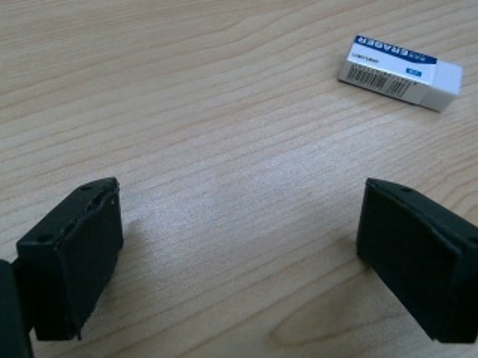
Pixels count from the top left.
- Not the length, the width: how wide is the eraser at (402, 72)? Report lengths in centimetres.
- ~2.0 centimeters
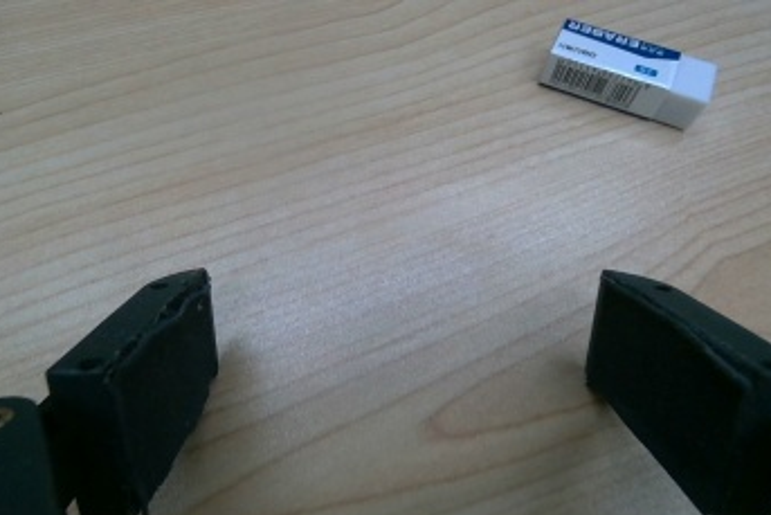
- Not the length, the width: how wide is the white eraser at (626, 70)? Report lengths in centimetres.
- ~2.0 centimeters
